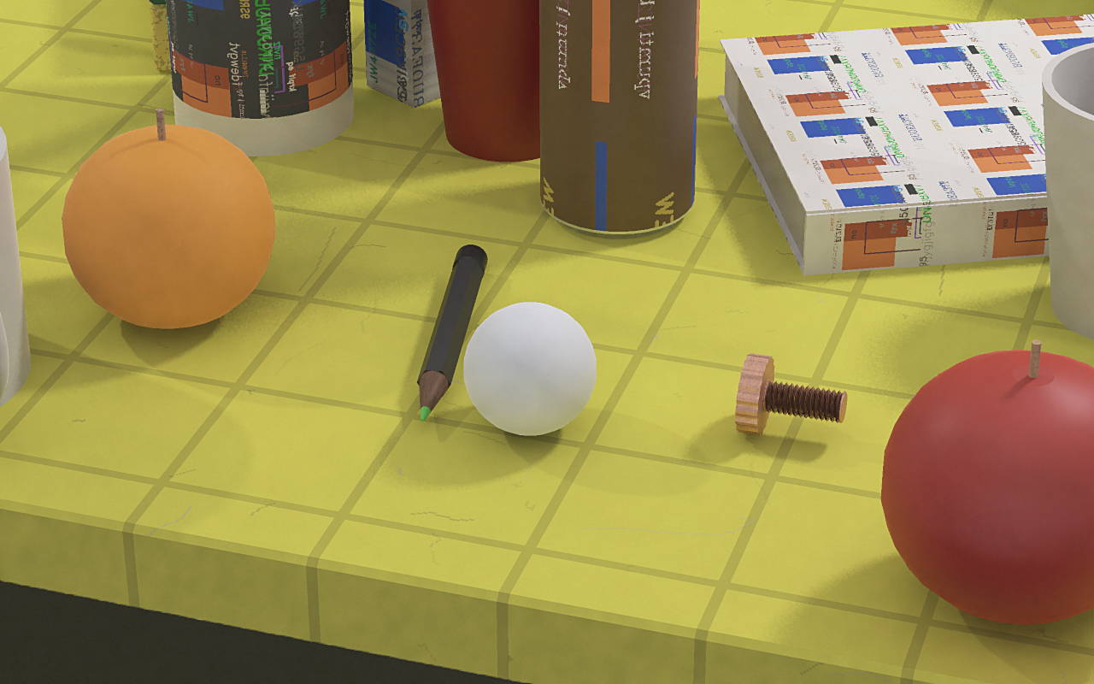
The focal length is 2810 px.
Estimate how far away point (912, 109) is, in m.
0.98
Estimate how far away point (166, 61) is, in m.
1.06
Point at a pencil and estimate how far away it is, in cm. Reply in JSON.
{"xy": [450, 327], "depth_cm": 88.2}
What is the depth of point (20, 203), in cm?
97.5
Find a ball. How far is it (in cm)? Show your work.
Pixel: (530, 368)
Opposite edges: (483, 322), (576, 415)
Size in pixels = sqrt((576 - 483)^2 + (415 - 322)^2) = 132 px
Actual size ≈ 3.9 cm
Depth = focal length * actual size / size in pixels = 2810 * 3.9 / 132 = 83.0 cm
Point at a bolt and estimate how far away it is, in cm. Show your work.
Pixel: (779, 398)
Opposite edges: (738, 391), (845, 408)
Size in pixels = sqrt((845 - 738)^2 + (408 - 391)^2) = 108 px
Actual size ≈ 3.2 cm
Depth = focal length * actual size / size in pixels = 2810 * 3.2 / 108 = 83.3 cm
